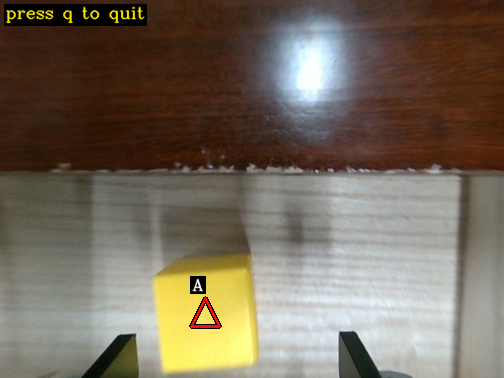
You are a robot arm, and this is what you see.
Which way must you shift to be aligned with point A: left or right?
left
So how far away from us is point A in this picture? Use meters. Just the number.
0.156
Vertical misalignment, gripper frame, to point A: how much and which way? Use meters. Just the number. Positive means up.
+0.016
